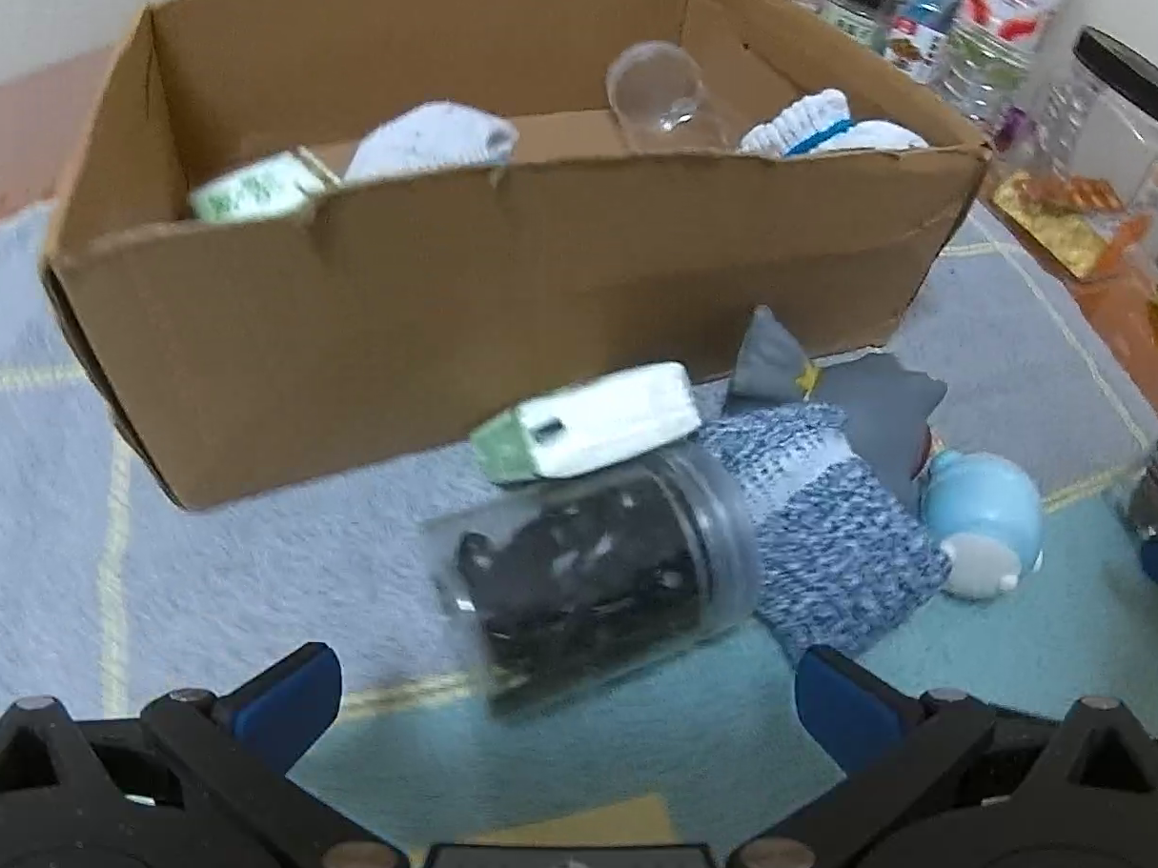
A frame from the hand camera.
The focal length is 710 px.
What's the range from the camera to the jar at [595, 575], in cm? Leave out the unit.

16.0

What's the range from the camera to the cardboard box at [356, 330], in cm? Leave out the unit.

17.0

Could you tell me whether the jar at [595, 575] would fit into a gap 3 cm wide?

no

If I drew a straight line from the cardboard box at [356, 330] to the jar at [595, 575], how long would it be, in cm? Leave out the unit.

8.4

